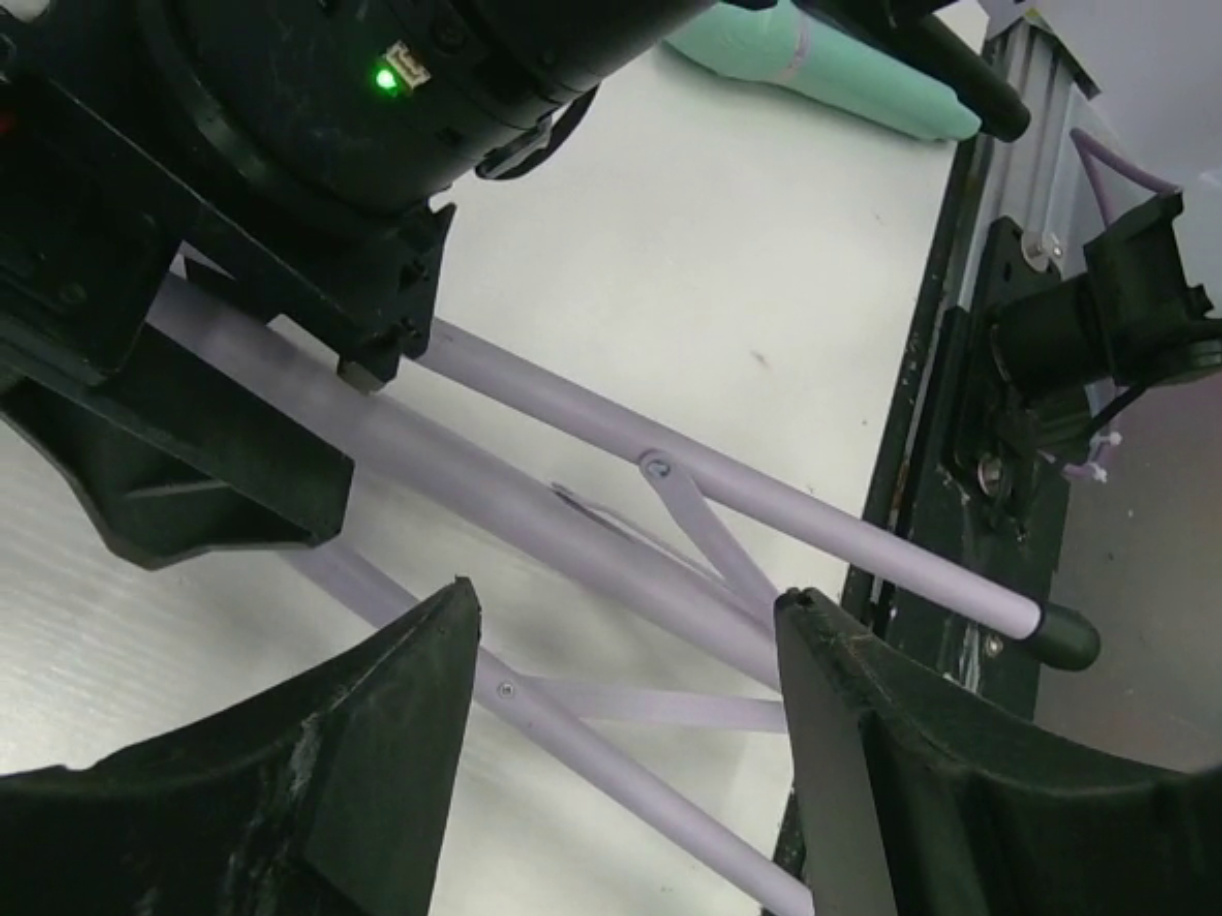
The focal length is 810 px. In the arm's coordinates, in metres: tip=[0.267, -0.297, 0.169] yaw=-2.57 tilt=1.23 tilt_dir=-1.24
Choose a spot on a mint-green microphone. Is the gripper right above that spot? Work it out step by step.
Mint-green microphone: at (828, 50)
Spot straight below the gripper: (404, 668)
Offset right in the image ≈ 0.176 m
Offset up in the image ≈ 0.317 m
Image right, in the arm's axes = (cos(yaw), sin(yaw)) = (cos(-2.57), sin(-2.57)) = (-0.841, -0.541)
Image up, in the arm's axes = (-sin(yaw), cos(yaw)) = (0.541, -0.841)
Move = offset right · image right + offset up · image up = 0.176 · (-0.841, -0.541) + 0.317 · (0.541, -0.841) = (0.023, -0.362) m
New position = tip + move = (0.267, -0.297) + (0.023, -0.362) = (0.290, -0.659) m
Length of the move = √(0.023² + (-0.362)²) = 0.363 m
Lined up (within 0.02 m)? 0.363 ≥ 0.02, so no
